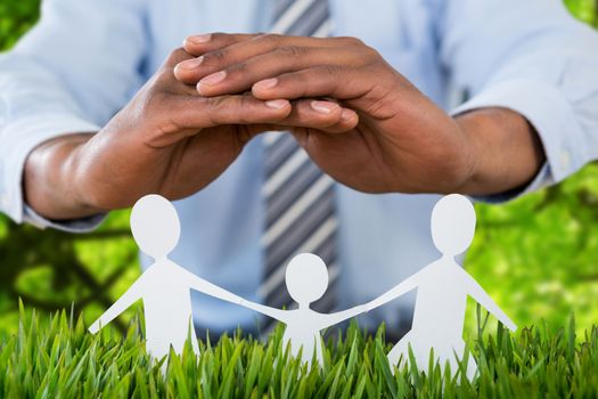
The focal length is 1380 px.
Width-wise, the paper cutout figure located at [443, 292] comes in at 79 millimeters.
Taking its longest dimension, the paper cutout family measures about 219 millimeters.
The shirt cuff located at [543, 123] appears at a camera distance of 939 millimeters.
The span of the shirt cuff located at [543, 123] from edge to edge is 92 millimeters.
